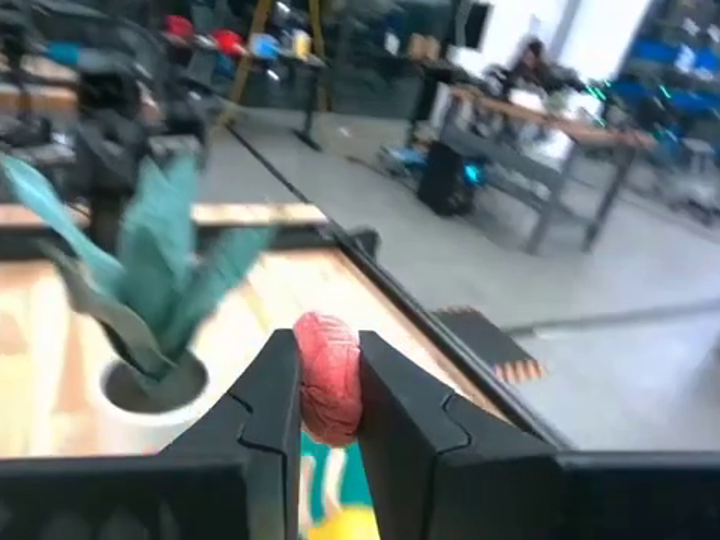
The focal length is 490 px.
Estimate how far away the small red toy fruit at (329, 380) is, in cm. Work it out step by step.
Actual size ≈ 2.6 cm
Opposite edges: (324, 315), (336, 446)
Apparent size = √((336 − 324)² + (446 − 315)²) = 132 px
Depth = focal length × actual size / apparent size = 490 × 2.6 / 132 = 9.7 cm
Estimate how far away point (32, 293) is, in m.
0.567
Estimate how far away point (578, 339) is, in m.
2.226
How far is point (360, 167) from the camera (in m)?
3.959
